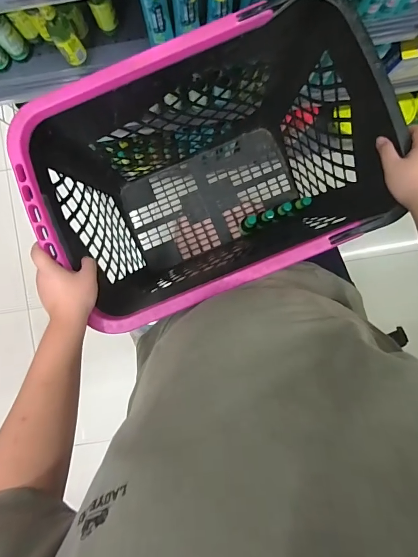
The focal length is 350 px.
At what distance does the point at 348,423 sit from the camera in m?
0.23

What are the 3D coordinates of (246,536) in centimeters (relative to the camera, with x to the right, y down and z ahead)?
(1.9, 13.3, 19.2)

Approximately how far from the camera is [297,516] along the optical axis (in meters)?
0.20

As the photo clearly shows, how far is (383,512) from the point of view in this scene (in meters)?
0.18

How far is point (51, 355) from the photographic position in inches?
17.63

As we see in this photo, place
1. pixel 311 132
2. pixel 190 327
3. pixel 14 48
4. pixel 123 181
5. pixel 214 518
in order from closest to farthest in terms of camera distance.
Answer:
pixel 214 518
pixel 190 327
pixel 14 48
pixel 311 132
pixel 123 181

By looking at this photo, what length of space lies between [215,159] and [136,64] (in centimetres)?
43.4

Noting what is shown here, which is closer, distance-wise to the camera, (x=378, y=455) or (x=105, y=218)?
(x=378, y=455)

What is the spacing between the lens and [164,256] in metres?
0.95

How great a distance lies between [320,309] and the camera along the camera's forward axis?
0.40 m

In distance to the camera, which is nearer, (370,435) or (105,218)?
(370,435)

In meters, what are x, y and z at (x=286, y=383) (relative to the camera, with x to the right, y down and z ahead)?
(0.059, 0.079, 0.275)

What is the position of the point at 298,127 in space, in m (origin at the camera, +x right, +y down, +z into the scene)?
(0.202, -0.341, 0.770)

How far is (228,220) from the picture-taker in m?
0.96

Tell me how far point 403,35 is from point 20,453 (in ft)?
3.05

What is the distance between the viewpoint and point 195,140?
91.2 cm

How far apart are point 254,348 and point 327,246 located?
26.0 cm

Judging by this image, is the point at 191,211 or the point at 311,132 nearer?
the point at 311,132

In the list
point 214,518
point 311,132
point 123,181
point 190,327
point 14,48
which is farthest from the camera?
point 123,181

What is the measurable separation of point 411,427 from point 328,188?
0.64m

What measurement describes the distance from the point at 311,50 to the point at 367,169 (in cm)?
22.7

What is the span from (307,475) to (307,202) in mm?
641

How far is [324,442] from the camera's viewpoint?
0.23m
